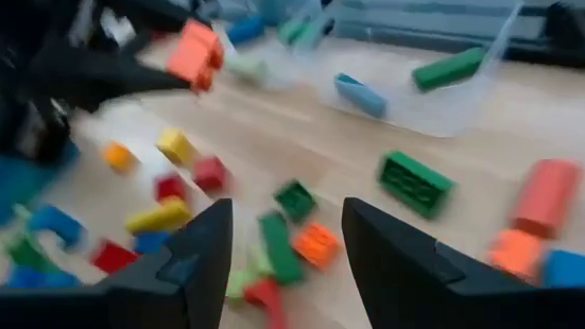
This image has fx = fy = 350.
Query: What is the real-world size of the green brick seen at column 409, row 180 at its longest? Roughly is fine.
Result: around 7 centimeters
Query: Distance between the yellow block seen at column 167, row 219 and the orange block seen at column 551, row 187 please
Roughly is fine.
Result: around 38 centimeters
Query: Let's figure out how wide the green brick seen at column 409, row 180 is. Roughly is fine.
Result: around 4 centimeters
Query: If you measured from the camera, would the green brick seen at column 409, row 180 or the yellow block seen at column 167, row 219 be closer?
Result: the green brick
